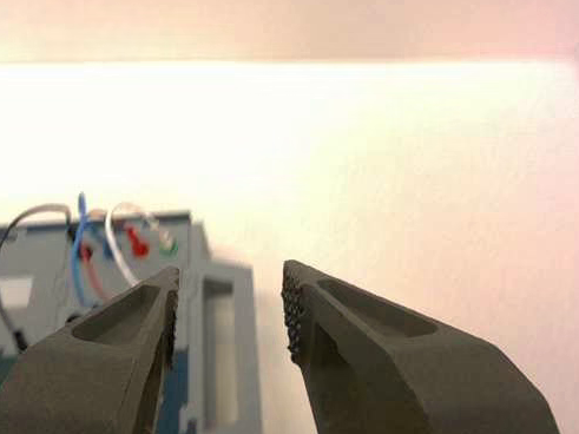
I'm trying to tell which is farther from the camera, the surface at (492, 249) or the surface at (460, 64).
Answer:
the surface at (460, 64)
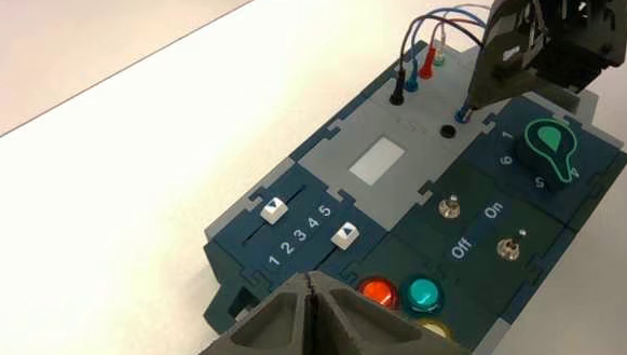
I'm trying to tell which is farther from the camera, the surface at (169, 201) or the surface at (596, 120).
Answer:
the surface at (596, 120)
